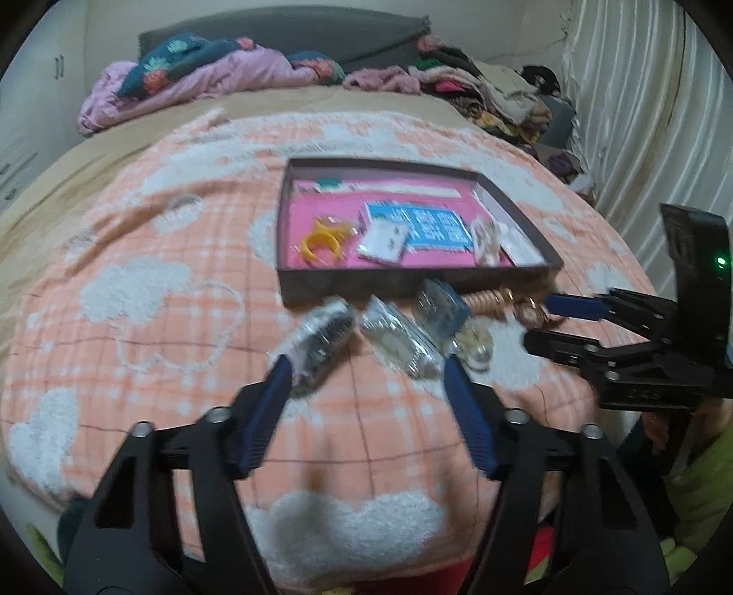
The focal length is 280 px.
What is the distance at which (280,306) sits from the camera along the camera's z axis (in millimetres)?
224

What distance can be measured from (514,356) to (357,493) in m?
0.178

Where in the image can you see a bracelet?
(532, 314)

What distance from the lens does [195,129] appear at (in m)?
0.520

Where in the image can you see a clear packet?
(399, 339)

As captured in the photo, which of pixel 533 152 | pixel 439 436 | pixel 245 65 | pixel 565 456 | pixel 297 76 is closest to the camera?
pixel 565 456

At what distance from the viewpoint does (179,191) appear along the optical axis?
297 millimetres

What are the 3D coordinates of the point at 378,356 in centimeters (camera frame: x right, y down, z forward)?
(1.0, 5.0, 21.1)

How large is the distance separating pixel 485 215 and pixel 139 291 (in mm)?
444

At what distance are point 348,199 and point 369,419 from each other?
26.5 centimetres

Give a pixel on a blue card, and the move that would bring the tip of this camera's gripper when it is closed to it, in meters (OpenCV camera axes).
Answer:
(431, 227), offset (0.078, -0.112, 0.194)

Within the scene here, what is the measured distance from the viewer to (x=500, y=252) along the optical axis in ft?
1.035

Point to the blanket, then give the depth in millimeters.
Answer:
(151,293), 207 millimeters

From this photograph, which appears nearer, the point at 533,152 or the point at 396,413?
the point at 396,413

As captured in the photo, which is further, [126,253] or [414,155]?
[414,155]

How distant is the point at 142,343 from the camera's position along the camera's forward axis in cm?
17.9

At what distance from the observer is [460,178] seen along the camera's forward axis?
1.350 ft

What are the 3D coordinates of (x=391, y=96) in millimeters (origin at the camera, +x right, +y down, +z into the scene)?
(125, -938, 1116)

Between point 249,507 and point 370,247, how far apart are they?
9.54 inches

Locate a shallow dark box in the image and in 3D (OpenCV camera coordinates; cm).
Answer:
(321,289), at (-3.5, -0.2, 21.9)

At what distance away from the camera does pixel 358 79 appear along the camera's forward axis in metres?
1.149

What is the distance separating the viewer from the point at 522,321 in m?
0.256

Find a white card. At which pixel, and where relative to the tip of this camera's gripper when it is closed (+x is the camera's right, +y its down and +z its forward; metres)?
(383, 240), offset (0.018, -0.086, 0.150)
